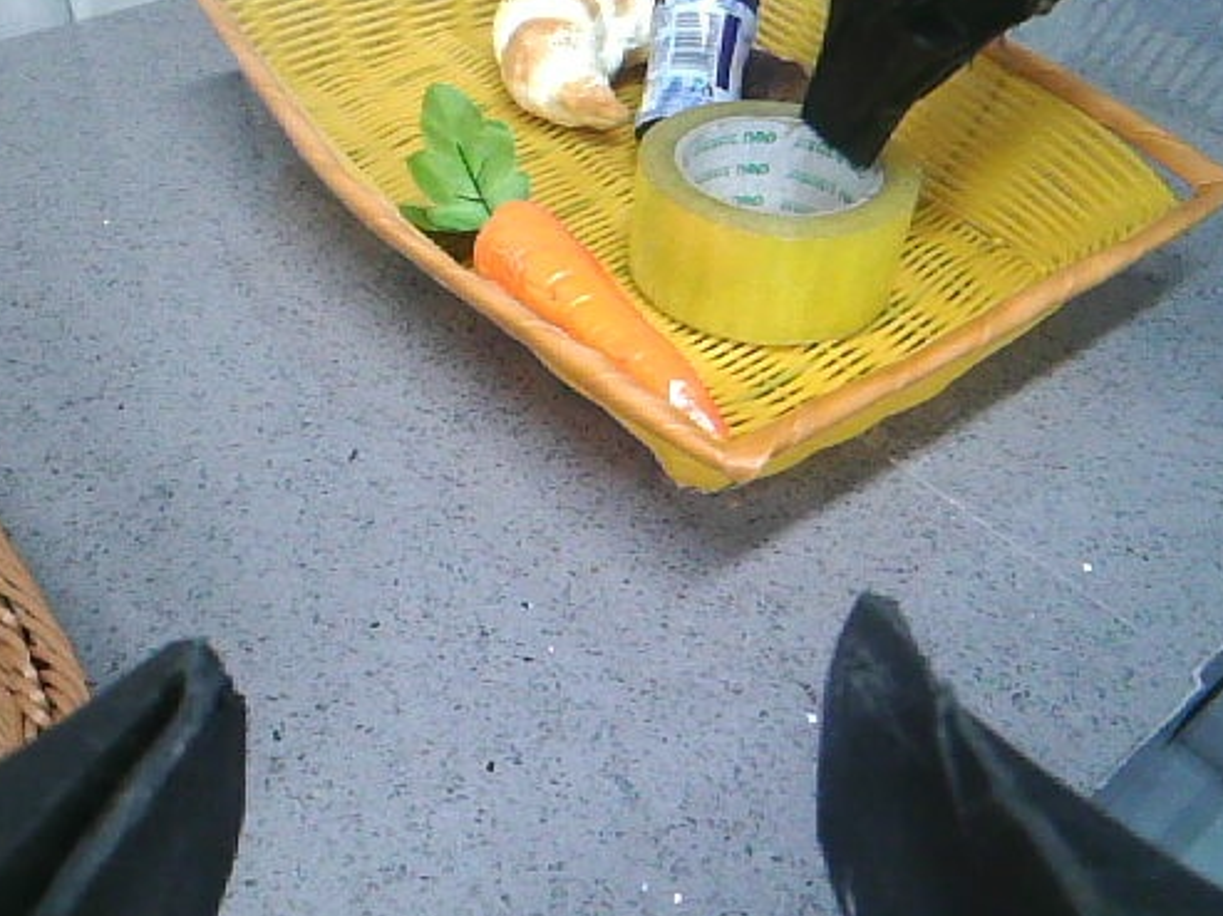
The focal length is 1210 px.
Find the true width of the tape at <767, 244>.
10.4 centimetres
